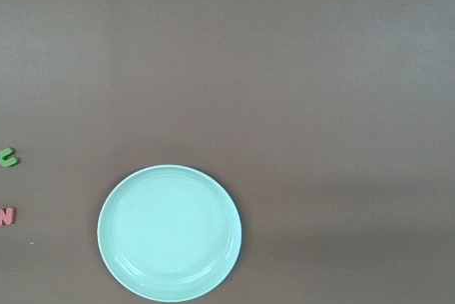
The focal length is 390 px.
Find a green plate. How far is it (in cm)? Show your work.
Location: (169, 232)
Endpoints: (97, 234), (241, 234)
Size in the image = 241 − 97 = 144 px
Physical size ≈ 20.0 cm
Depth = focal length × physical size ÷ size in the image = 390 × 20.0 ÷ 144 = 54.2 cm
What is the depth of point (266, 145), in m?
0.52
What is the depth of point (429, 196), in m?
0.53
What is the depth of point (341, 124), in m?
0.51
